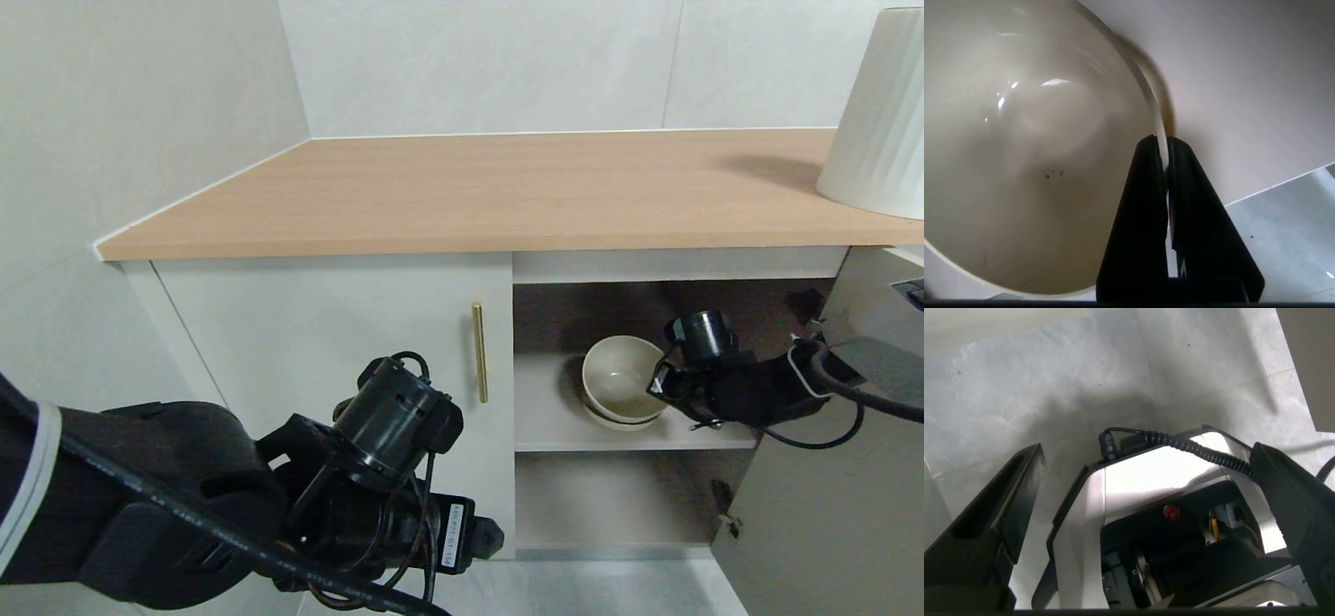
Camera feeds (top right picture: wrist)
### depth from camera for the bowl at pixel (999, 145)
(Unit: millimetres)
Somewhere near 196 mm.

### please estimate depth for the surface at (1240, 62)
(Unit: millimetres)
Roughly 185 mm.

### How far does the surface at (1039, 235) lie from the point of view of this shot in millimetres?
Roughly 180 mm from the viewpoint.

